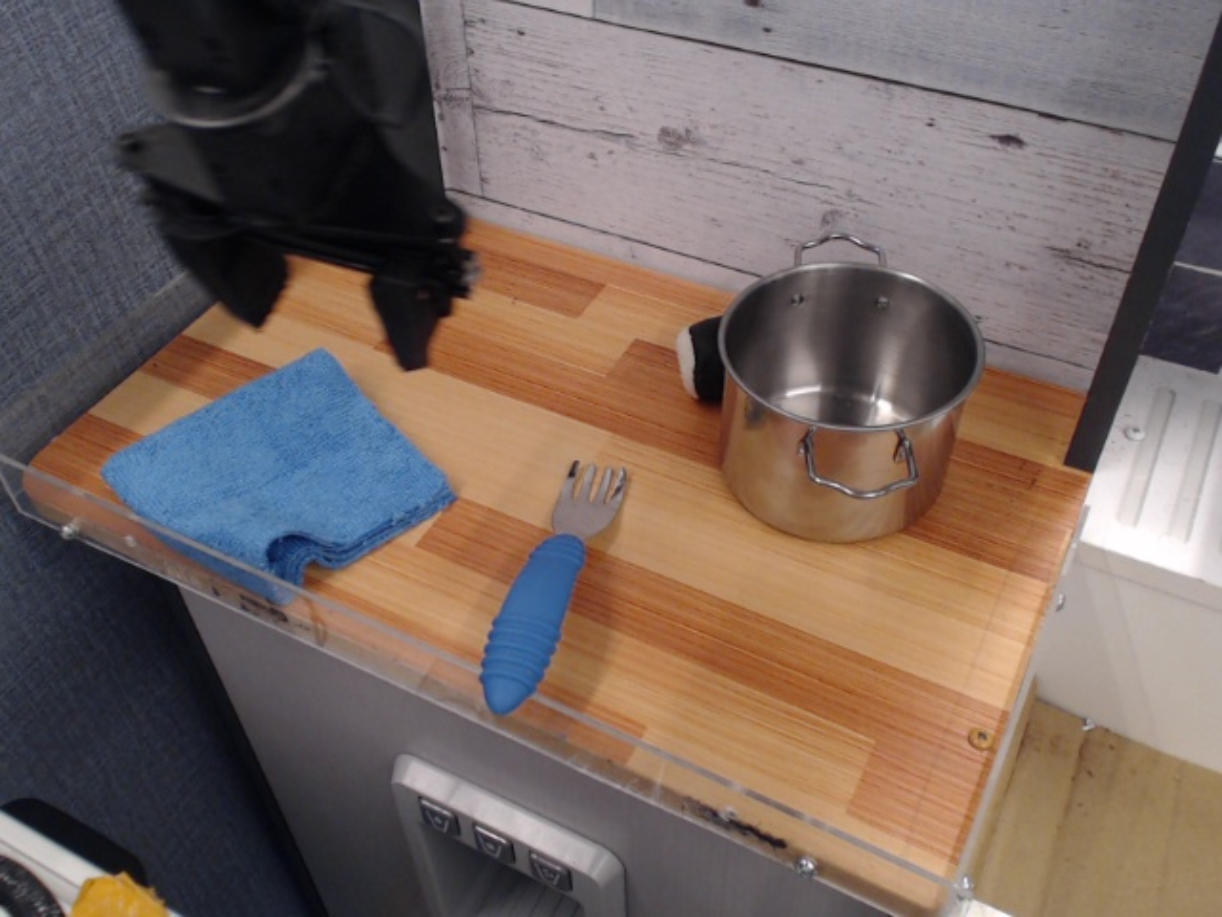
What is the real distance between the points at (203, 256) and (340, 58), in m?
0.077
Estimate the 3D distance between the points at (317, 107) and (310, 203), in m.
0.024
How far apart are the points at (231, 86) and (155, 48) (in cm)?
1.7
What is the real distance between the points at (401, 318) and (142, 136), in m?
0.086
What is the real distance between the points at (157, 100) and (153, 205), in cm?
7.6
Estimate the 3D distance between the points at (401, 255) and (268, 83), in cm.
6.3
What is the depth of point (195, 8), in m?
0.241
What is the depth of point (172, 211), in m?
0.328
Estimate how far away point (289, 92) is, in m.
0.266
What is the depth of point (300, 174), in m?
0.289
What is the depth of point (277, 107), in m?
0.265
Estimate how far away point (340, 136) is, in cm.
30.4
